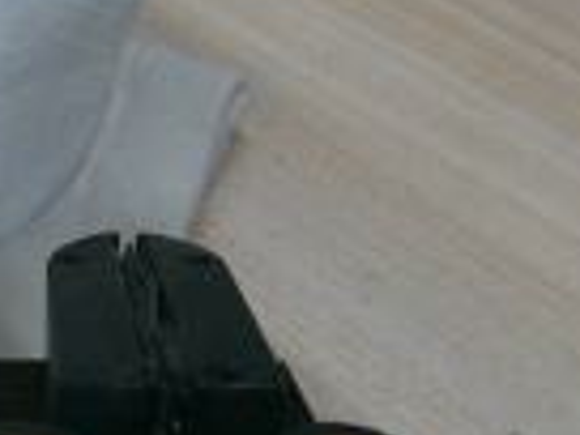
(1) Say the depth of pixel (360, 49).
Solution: 0.162 m
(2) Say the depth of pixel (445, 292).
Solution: 0.141 m
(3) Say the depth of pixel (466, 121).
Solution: 0.157 m
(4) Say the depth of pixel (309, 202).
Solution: 0.146 m
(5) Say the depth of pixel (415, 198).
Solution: 0.149 m
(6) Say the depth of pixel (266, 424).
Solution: 0.071 m
